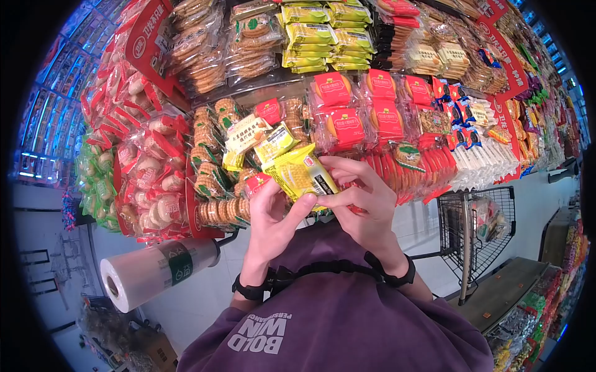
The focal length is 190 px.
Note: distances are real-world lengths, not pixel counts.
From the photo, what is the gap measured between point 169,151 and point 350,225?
0.345m

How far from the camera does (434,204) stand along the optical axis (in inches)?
48.52

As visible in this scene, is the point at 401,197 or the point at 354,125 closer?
the point at 354,125

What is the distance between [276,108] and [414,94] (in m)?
0.288

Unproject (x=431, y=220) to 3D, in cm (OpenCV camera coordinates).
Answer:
(97.8, 22.7, 124.4)

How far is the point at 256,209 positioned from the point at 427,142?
1.213 ft

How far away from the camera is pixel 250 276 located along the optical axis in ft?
0.846

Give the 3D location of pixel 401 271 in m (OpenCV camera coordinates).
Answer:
(0.152, 0.126, 0.256)

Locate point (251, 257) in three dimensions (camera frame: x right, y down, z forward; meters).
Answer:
(-0.073, 0.089, 0.242)

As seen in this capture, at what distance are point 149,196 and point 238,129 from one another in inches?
9.26

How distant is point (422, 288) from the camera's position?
276mm

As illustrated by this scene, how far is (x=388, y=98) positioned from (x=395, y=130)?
0.227 feet

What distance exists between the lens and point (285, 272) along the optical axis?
309 mm

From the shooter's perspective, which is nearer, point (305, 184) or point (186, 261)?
point (305, 184)

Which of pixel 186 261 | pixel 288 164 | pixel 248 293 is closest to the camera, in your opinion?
pixel 288 164

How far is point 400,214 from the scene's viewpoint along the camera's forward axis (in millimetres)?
1278

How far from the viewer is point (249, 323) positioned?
222 mm

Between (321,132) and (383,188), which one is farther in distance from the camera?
(321,132)

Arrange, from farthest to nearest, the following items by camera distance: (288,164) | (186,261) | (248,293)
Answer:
(186,261) > (248,293) > (288,164)

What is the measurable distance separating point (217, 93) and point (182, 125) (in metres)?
0.104

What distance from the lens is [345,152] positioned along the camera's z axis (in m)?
0.349

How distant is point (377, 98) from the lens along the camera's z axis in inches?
12.52

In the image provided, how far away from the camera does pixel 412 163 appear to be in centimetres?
30.1
